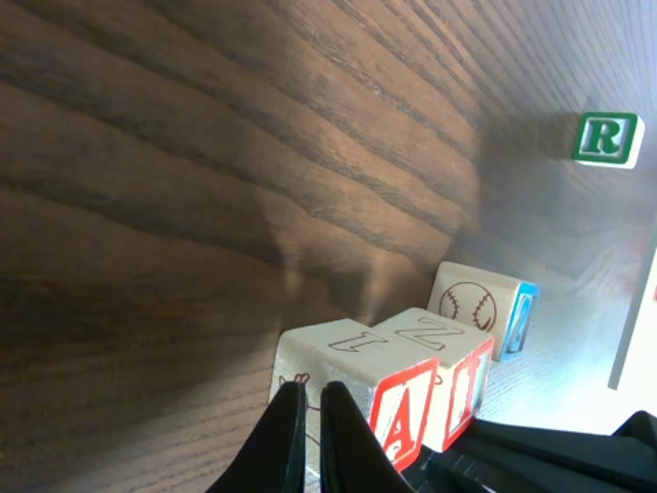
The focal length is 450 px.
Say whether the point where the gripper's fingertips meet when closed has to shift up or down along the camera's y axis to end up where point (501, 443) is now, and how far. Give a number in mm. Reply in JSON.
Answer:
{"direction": "down", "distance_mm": 28}

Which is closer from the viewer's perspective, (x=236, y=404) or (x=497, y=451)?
(x=236, y=404)

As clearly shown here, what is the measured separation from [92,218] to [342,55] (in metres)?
0.069

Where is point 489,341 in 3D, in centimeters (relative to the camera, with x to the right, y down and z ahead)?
(5.0, 3.0, 14.1)

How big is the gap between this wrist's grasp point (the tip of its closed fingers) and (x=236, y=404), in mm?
21

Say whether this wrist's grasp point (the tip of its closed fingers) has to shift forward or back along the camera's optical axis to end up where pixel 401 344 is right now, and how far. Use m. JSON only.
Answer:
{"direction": "forward", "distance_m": 0.020}

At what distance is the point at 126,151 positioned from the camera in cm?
7.3

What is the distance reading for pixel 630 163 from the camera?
0.887 ft

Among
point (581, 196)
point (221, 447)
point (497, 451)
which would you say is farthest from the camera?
point (581, 196)

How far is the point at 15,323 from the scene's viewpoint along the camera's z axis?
6.5cm

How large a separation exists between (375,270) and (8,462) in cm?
10.1

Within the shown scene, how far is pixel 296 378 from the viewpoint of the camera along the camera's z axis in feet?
0.347

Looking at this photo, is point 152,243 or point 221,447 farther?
point 221,447

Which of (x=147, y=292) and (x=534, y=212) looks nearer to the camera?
(x=147, y=292)

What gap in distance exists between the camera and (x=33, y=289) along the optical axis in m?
0.066

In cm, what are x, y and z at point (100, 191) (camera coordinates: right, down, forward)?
(-3.7, -0.9, 7.1)

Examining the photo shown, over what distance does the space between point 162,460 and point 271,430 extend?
3.8 cm

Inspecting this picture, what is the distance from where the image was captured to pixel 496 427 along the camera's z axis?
14.5 centimetres

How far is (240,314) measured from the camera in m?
0.100

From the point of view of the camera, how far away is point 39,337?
2.69 inches

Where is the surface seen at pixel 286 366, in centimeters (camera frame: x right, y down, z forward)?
(-1.0, 2.9, 10.8)

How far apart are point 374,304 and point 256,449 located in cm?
8.4

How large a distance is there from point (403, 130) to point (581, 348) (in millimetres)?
461

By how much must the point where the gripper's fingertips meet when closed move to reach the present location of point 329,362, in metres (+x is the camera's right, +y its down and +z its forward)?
(0.005, -0.008, 0.004)

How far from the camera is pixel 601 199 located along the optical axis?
15.34 inches

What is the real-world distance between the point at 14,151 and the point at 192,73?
0.032 meters

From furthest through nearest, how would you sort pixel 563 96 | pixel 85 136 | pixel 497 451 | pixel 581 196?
pixel 581 196
pixel 563 96
pixel 497 451
pixel 85 136
